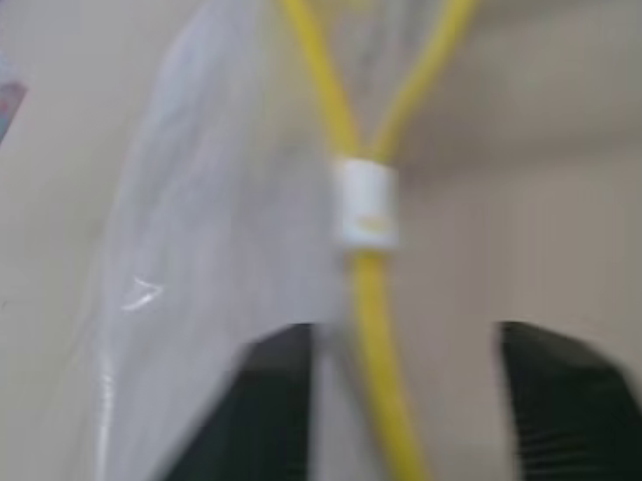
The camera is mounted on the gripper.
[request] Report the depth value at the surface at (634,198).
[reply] Depth: 0.120 m.
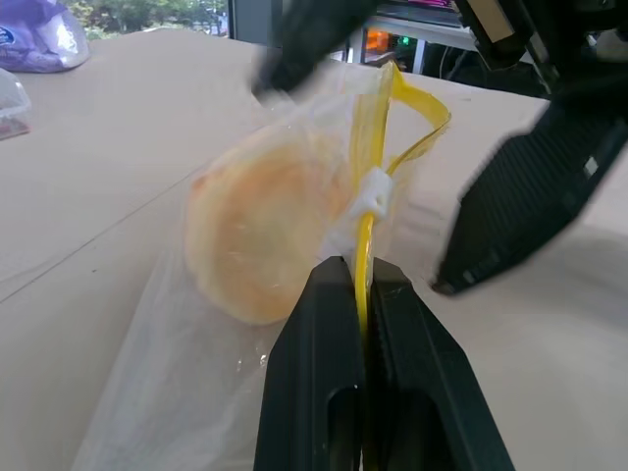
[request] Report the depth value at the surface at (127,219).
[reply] Depth: 0.226 m.
